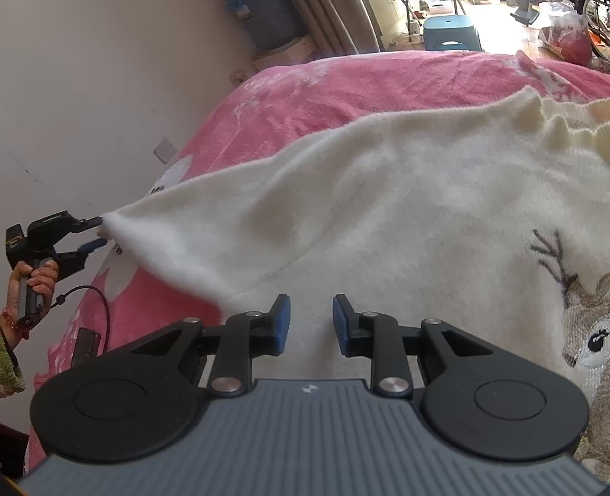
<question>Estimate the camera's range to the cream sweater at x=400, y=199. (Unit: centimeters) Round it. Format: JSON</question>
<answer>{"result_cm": 19}</answer>
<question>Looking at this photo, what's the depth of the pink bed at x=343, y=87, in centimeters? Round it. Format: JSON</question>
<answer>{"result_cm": 32}</answer>
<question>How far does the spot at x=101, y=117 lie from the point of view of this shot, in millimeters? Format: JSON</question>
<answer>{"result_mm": 805}</answer>
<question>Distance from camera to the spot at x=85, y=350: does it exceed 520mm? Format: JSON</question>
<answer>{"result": false}</answer>
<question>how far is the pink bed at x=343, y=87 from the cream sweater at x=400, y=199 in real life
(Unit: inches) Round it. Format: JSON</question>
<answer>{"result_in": 8}</answer>
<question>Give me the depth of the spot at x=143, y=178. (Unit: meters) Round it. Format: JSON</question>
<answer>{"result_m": 1.02}</answer>
